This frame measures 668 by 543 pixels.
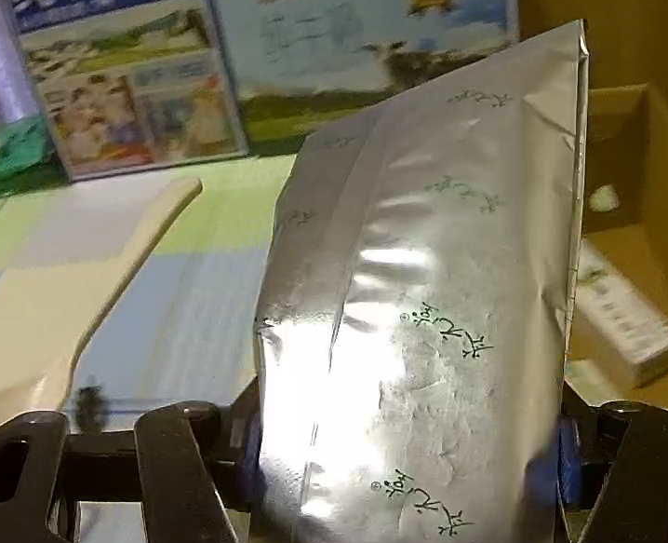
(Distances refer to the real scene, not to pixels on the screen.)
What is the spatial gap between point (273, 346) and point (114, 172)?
693 millimetres

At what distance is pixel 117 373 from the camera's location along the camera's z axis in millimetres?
533

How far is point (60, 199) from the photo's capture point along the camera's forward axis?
0.745 metres

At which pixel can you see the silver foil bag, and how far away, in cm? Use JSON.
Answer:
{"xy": [428, 310], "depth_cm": 11.1}

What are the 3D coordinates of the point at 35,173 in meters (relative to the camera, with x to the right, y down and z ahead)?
(-0.352, -0.107, 0.763)

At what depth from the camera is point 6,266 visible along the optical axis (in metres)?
0.666

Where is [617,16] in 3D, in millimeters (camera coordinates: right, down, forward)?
(331, -298, 734)

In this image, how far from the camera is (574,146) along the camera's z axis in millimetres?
128

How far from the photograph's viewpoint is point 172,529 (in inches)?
2.72

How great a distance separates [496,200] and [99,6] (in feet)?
2.035

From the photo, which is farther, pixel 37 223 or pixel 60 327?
pixel 37 223

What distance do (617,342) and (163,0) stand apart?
19.76 inches

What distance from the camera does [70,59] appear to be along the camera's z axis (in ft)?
2.180

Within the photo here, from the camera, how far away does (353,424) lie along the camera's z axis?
0.106 meters

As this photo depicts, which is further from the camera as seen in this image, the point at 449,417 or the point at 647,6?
the point at 647,6

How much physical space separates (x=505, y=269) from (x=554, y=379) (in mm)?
20

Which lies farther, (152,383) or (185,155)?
(185,155)

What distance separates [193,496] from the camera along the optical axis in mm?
76
